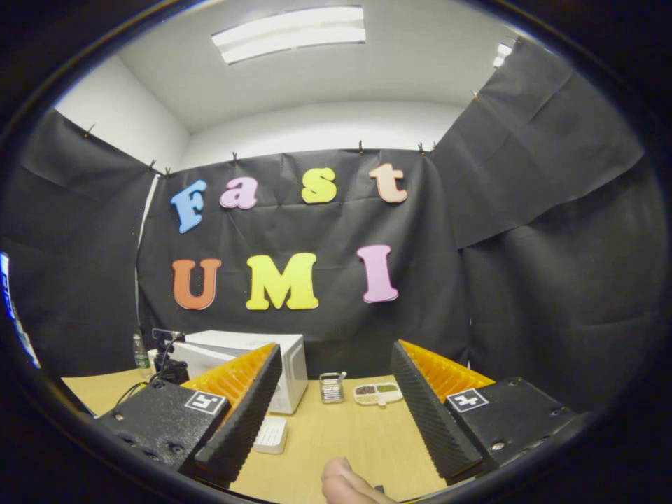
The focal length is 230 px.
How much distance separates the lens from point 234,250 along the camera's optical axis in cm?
109.8

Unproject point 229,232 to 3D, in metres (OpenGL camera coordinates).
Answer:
(-0.576, 0.122, -1.127)

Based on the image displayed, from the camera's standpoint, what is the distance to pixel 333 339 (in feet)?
3.120

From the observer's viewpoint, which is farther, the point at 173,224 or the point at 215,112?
the point at 215,112

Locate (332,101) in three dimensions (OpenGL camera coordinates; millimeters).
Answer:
(-14, 1932, -2004)

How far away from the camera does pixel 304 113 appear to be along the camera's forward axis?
1.874 meters

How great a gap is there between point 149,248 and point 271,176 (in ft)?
3.047

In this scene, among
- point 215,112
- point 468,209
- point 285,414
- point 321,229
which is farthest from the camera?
point 215,112

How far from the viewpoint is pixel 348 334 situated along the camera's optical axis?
3.133 feet

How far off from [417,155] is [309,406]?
1.544 m

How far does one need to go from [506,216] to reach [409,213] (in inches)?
19.98

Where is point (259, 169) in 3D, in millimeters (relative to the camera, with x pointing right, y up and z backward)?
(-467, 579, -1249)

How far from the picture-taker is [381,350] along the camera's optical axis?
92.7 centimetres

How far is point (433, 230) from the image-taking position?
106.0 cm

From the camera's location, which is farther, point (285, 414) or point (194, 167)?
point (194, 167)

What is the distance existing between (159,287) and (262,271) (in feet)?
2.187

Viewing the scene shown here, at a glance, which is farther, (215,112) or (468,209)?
(215,112)

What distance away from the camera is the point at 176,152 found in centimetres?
172.2

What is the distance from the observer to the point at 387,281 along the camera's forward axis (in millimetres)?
1005

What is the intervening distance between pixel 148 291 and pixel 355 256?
1210 mm

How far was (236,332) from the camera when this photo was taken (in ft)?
3.185

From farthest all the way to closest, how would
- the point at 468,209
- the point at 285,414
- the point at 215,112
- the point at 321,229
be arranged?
the point at 215,112 > the point at 321,229 > the point at 468,209 > the point at 285,414

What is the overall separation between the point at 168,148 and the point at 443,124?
2.813 metres
